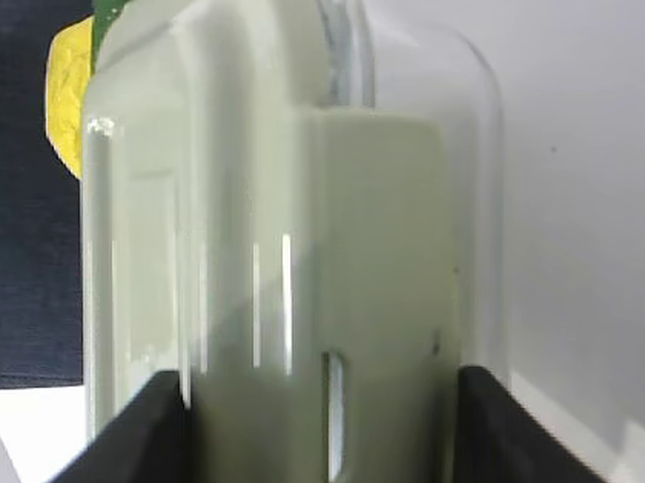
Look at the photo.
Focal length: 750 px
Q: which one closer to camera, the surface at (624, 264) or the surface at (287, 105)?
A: the surface at (287, 105)
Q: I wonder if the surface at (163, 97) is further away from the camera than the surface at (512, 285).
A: no
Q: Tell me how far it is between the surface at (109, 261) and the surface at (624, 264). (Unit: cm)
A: roughly 9.6 centimetres
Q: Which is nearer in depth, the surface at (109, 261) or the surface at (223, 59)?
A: the surface at (223, 59)
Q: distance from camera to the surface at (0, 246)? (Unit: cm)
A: roughly 33.3 centimetres
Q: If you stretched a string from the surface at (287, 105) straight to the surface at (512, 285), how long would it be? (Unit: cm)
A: roughly 6.9 centimetres
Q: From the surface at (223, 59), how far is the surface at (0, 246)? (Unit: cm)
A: roughly 26.7 centimetres
